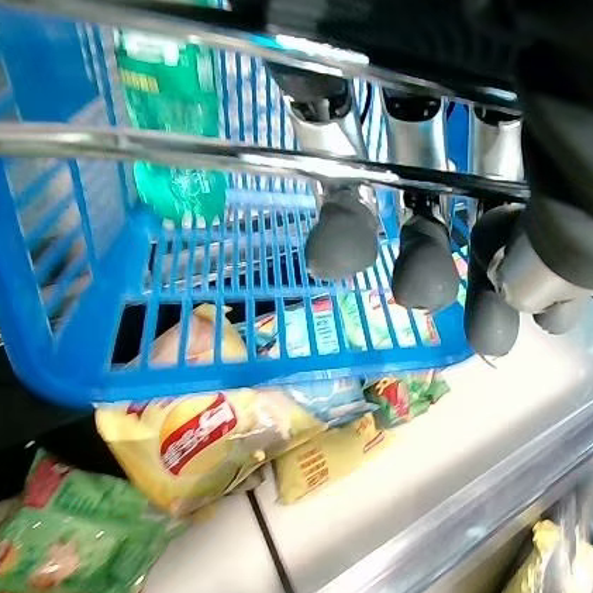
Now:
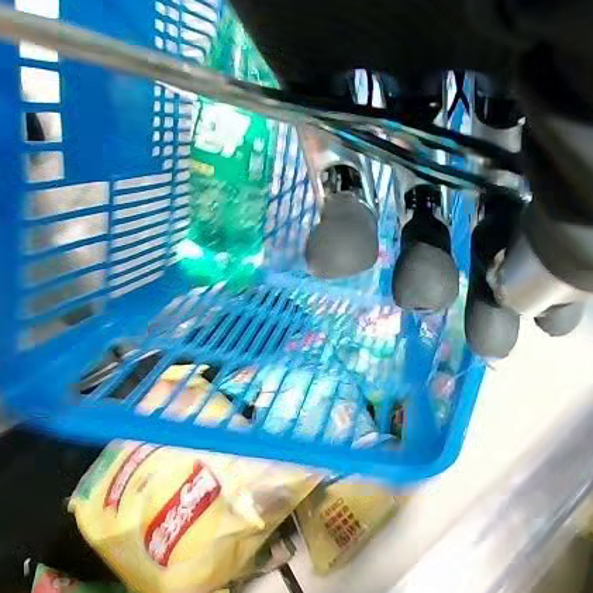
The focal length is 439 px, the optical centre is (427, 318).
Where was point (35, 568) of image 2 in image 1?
[36, 450]
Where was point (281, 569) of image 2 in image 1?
[247, 493]
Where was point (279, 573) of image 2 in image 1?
[246, 496]
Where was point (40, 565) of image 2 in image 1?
[41, 449]
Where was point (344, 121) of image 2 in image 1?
moved
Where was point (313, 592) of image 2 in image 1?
[273, 516]
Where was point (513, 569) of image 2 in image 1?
[479, 540]
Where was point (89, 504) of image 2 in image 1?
[110, 410]
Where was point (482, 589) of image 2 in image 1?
[456, 548]
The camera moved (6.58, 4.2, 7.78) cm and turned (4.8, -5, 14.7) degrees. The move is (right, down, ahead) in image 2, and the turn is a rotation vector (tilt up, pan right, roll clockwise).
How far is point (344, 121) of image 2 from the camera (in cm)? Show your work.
Match in image 1: it moved, so can't triangulate
Depth ≈ 10.5 cm
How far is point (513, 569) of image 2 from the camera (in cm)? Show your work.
Match in image 1: (479, 540)
Lens distortion: small
Corrected for the turn = (479, 540) rotated by (-4.8, 5, -14.7) degrees = (585, 566)
Parallax in x = 585 − 513 = 72 px
Pixels from centre = 585 − 427 = 158 px
Depth = (focal length × move right − pixels from centre × move ahead) / parallax = (439 × 6.58 − 158 × 7.78) / 72 = (2888.62 − 1229.24) / 72 = 1659.38 / 72 = 23.0 cm
